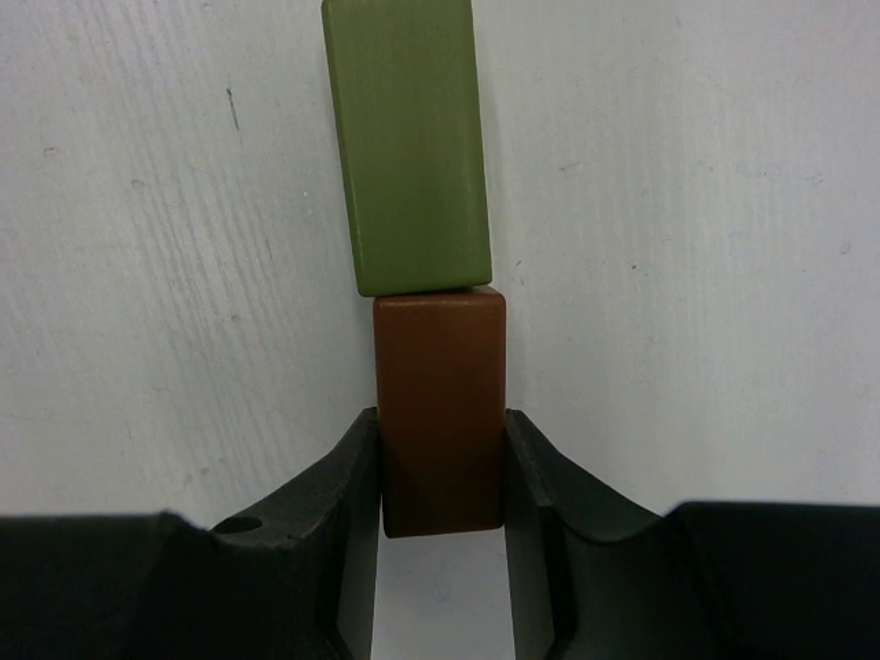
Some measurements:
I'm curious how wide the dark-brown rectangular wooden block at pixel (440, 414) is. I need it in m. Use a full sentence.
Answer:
In reality, the dark-brown rectangular wooden block at pixel (440, 414) is 0.028 meters wide.
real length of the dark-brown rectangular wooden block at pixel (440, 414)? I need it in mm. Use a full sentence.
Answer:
Physically, the dark-brown rectangular wooden block at pixel (440, 414) is about 57 millimeters in length.
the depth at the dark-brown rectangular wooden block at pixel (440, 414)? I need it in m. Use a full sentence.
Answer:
The depth of the dark-brown rectangular wooden block at pixel (440, 414) is 0.121 meters.
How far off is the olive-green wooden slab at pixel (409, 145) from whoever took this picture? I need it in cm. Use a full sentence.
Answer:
The olive-green wooden slab at pixel (409, 145) sits 11.0 centimeters from the camera.
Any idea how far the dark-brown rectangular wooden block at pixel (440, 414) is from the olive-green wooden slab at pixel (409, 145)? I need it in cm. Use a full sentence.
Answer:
Measured point to point, the dark-brown rectangular wooden block at pixel (440, 414) and the olive-green wooden slab at pixel (409, 145) are 5.8 centimeters apart.
